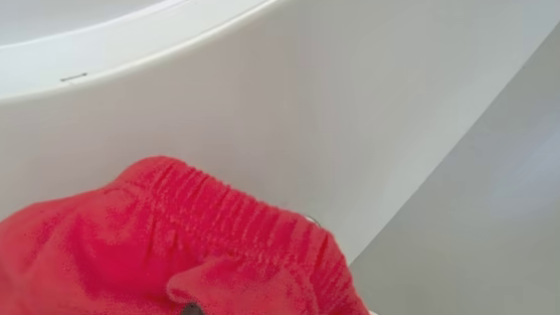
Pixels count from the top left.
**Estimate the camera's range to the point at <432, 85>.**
about 24.9 cm

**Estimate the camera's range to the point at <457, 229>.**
about 52.4 cm

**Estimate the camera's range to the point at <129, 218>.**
about 11.1 cm

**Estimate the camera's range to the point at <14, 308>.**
about 10.4 cm

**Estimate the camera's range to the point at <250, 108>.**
about 21.7 cm

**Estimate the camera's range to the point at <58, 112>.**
about 18.4 cm

